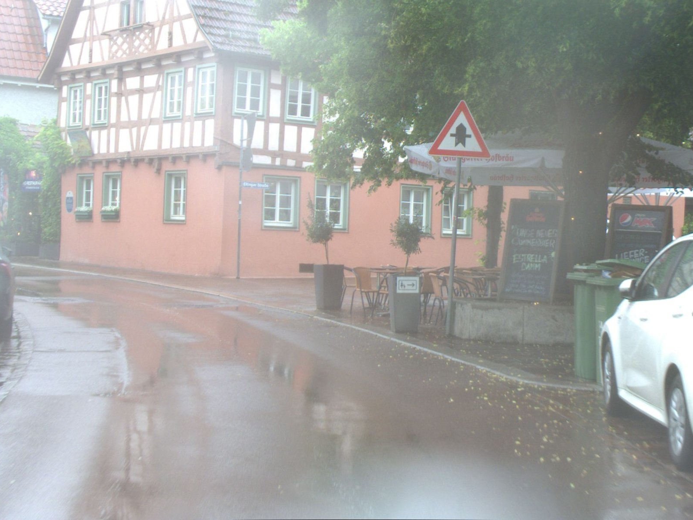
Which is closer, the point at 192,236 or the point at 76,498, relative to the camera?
the point at 76,498

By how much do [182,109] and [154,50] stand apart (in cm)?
189

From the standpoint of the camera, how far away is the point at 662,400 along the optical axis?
10199 mm

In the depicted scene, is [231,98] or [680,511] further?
[231,98]

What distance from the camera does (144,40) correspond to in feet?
128

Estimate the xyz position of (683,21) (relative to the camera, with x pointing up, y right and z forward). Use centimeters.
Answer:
(233, 331, 1455)

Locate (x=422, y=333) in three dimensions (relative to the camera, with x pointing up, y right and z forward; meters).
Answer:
(-0.95, 1.00, 19.51)

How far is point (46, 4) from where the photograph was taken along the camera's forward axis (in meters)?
51.7

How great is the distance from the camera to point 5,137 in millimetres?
46174

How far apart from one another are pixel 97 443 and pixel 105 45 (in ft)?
104

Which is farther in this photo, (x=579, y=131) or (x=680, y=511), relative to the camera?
(x=579, y=131)

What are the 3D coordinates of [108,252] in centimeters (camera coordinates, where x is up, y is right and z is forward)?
(21, -656, 4094)

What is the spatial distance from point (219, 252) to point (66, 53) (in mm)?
17675

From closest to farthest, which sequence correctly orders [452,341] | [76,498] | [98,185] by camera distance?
[76,498] < [452,341] < [98,185]

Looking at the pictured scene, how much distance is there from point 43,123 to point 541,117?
30.3 meters

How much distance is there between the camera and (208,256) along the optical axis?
36.4m

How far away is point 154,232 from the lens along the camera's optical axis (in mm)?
38721

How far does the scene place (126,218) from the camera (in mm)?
40138

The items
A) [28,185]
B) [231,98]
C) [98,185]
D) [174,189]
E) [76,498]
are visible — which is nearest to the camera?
[76,498]

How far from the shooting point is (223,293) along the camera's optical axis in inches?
1156

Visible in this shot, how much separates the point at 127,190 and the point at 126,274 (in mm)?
6811

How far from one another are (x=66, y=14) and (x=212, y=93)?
1637 centimetres

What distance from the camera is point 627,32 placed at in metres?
17.1
